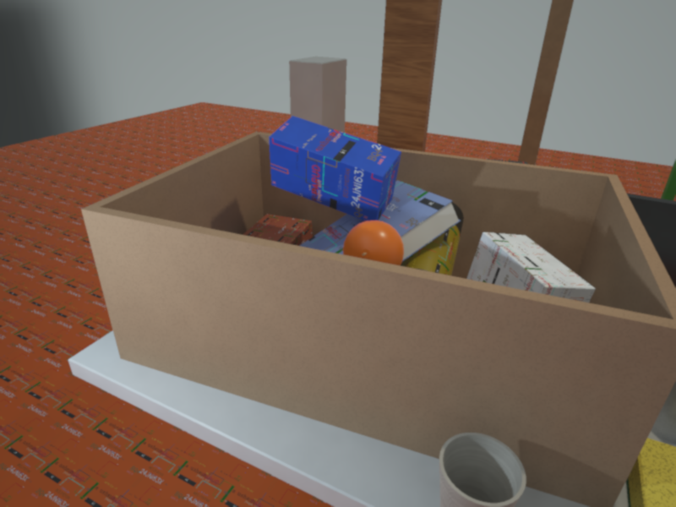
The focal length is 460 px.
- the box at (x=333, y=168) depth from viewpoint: 63 centimetres
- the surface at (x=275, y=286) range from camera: 47 centimetres
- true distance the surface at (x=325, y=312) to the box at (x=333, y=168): 24 centimetres
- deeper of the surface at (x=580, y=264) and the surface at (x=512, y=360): the surface at (x=580, y=264)
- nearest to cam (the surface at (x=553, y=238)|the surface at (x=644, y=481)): the surface at (x=644, y=481)
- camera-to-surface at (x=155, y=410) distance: 57 centimetres
